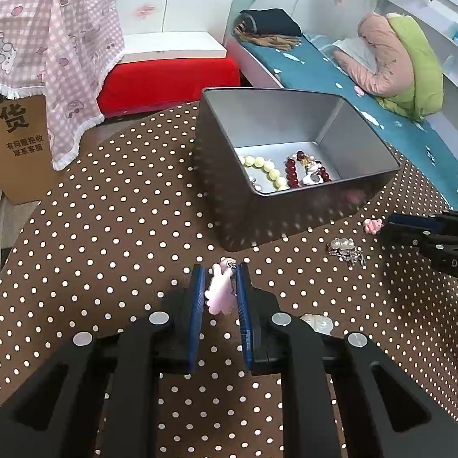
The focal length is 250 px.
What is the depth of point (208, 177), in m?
0.177
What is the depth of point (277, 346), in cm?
6.6
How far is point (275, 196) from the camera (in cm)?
12.1
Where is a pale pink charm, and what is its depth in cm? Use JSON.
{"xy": [219, 289], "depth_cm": 11.9}
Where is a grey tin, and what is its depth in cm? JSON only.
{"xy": [286, 196], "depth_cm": 12.6}
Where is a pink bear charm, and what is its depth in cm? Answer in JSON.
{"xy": [373, 225], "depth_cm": 20.8}
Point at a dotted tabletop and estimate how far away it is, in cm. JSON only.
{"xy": [108, 245], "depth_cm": 15.9}
